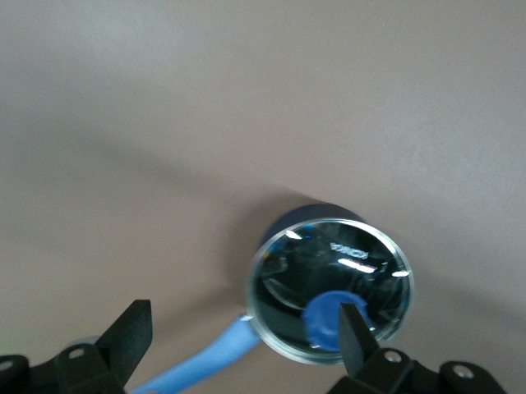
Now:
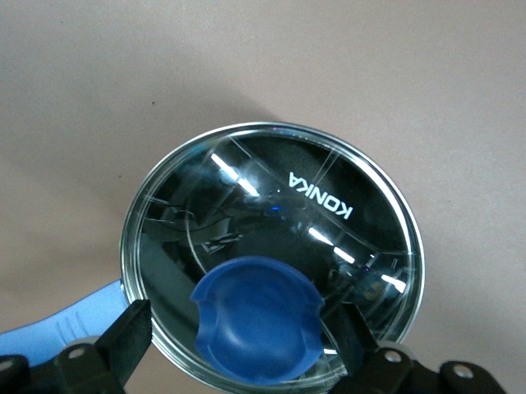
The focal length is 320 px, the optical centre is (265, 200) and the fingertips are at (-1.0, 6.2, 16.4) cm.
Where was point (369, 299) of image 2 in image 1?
[386, 291]
